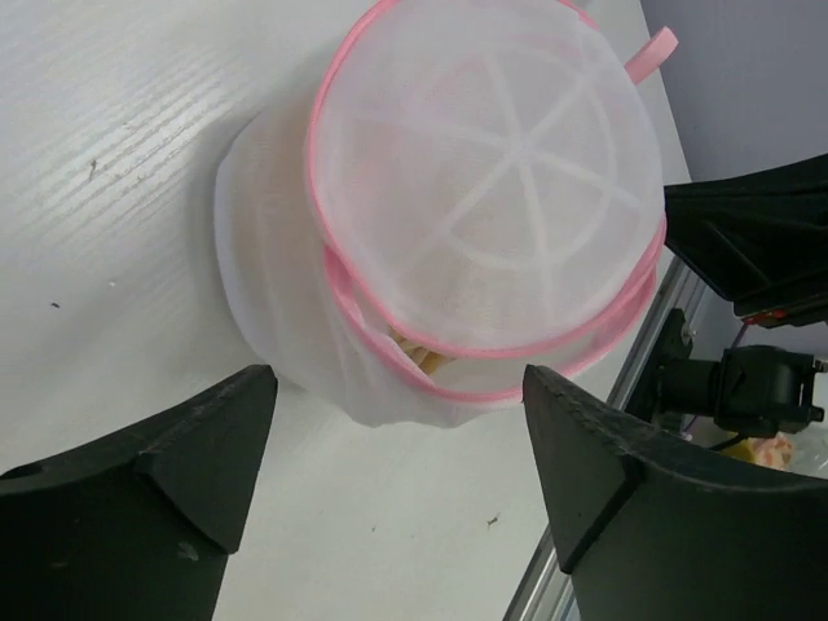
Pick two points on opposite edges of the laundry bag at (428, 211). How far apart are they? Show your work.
Physical size ≈ 20.2 cm
Edge pixels: (216, 208), (663, 216)
Size in pixels = √((663 − 216)² + (216 − 208)²) = 447 px
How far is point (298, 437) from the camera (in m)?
0.274
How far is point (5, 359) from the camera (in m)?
0.188
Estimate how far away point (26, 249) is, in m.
0.192
